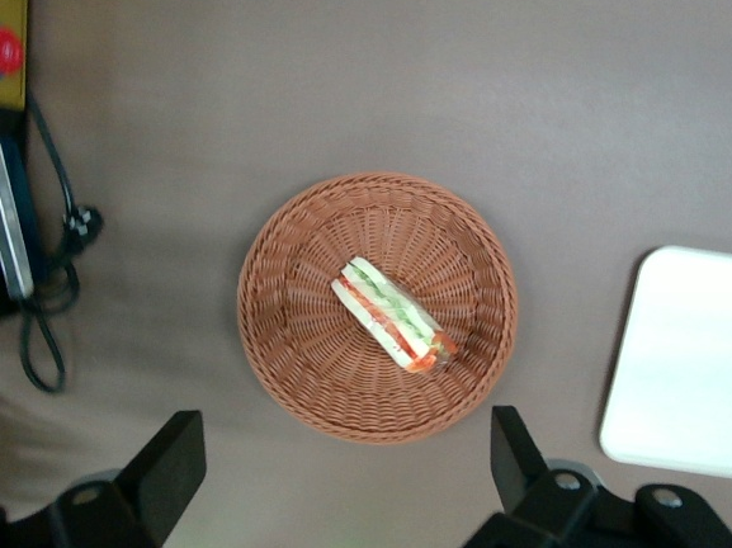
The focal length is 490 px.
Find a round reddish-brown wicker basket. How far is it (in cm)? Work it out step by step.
Position in the image: (313, 358)
Endpoints: (239, 308), (516, 308)
Size in pixels = 516 - 239 = 277 px
True size ≈ 29.1 cm
Depth = focal length * true size / size in pixels = 490 * 29.1 / 277 = 51.5 cm
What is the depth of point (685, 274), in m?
0.562
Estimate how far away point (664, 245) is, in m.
0.559
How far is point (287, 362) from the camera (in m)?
0.549
